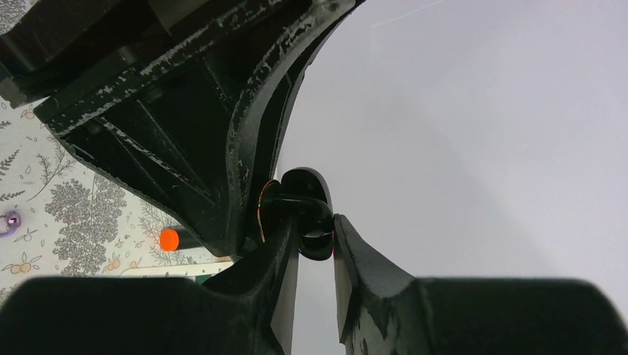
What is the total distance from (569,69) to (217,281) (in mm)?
618

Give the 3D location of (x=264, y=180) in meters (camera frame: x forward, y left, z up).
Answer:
(0.143, 0.024, 0.000)

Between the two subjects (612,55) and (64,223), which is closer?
(64,223)

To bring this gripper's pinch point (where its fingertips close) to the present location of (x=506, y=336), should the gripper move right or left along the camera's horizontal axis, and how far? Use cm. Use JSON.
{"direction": "right", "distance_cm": 1.9}

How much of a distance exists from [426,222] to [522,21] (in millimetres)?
374

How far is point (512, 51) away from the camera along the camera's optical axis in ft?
1.716

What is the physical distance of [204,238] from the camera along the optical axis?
0.137 m

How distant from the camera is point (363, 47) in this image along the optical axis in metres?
0.644

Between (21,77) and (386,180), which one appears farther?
(386,180)

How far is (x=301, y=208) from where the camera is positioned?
0.136m

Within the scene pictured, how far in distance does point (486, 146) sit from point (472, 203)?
0.101 metres

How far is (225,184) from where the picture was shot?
4.52 inches

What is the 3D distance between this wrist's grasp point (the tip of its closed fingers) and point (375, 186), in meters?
0.514

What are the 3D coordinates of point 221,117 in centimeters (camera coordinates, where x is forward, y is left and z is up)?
(9.5, 2.9, 1.9)

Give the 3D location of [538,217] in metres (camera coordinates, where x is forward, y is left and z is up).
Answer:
(0.520, -0.363, -0.059)

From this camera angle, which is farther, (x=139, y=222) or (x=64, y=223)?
(x=139, y=222)

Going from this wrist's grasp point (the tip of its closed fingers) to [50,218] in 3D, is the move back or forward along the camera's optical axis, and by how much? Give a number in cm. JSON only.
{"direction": "forward", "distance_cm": 20.9}

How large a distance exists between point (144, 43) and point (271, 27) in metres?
0.034

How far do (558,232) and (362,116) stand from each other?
1.290 ft

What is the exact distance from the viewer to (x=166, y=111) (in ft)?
0.328

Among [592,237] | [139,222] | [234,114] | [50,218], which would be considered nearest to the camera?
[234,114]

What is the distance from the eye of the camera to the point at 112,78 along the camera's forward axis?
80 mm

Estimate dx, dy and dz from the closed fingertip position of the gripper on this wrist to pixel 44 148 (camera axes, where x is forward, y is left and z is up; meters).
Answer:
(0.203, 0.302, 0.055)

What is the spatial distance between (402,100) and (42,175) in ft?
1.829

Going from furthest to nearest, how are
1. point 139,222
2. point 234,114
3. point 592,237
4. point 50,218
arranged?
point 592,237 > point 139,222 > point 50,218 > point 234,114

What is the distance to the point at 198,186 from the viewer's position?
0.383ft

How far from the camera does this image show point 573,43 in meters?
0.484
